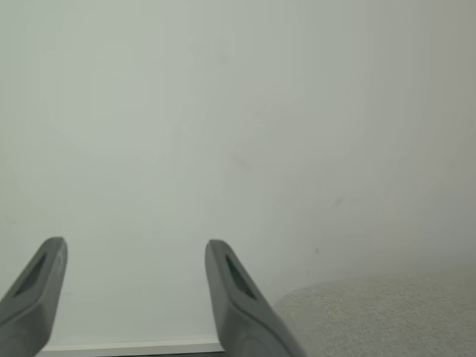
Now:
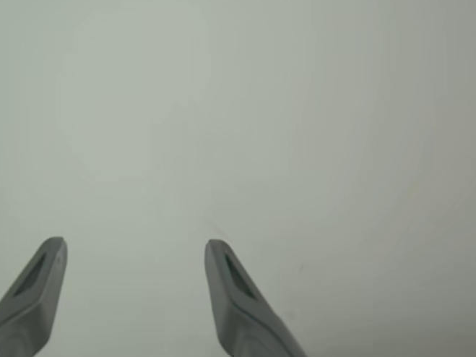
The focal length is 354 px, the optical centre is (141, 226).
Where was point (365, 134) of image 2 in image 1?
[407, 46]
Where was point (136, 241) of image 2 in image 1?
[152, 175]
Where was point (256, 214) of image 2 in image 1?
[282, 141]
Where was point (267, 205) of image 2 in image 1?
[294, 131]
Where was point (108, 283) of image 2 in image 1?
[124, 221]
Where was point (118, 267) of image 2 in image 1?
[133, 203]
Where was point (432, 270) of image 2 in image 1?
[469, 199]
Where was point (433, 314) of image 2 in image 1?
[466, 246]
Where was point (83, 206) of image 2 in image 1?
[94, 138]
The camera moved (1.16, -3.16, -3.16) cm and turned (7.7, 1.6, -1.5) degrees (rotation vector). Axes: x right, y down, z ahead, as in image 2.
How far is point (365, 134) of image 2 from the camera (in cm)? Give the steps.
Same point in image 1: (407, 46)
Lens distortion: too large to triangulate
Depth ≈ 57.2 cm
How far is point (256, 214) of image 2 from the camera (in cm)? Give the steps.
Same point in image 1: (282, 141)
Lens distortion: small
Corrected for the turn = (282, 141) rotated by (-7.7, -1.6, 1.5) degrees = (269, 194)
Shift in y = 194 - 214 = -20 px
Pixels from centre = 194 - 226 = -32 px
Depth = (focal length · move down - pixels from centre · move ahead) / shift = (354 · (-3.16) - (-32) · (-3.16)) / (-20) = (-1118.64 - 101.12) / (-20) = -1219.76 / (-20) = 61.0 cm
